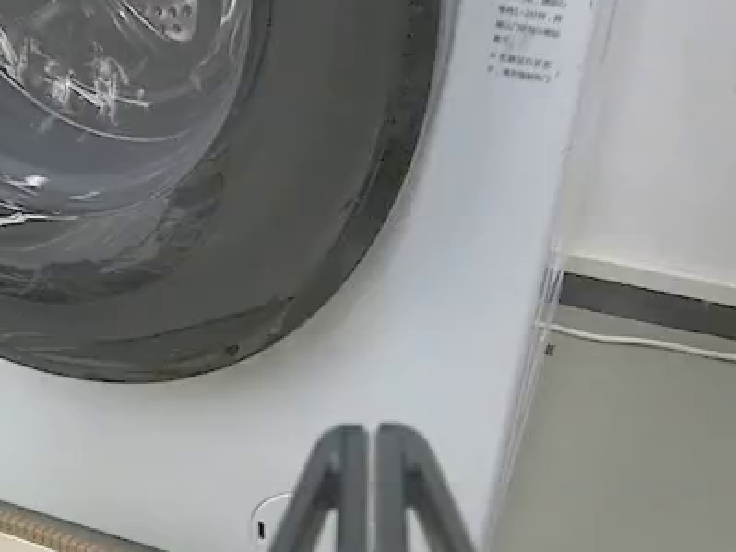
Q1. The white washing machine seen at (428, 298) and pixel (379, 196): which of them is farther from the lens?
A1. The white washing machine seen at (428, 298) is the farther one.

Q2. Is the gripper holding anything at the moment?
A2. No, it appears empty

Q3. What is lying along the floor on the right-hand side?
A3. A thin white cable

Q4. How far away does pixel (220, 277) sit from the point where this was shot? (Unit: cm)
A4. It's roughly 50.3 centimetres from the lens.

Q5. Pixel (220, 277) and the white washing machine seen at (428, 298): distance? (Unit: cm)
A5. Straight line: 11.6 centimetres.

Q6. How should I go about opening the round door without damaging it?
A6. Pull gently by its edge, don't force it

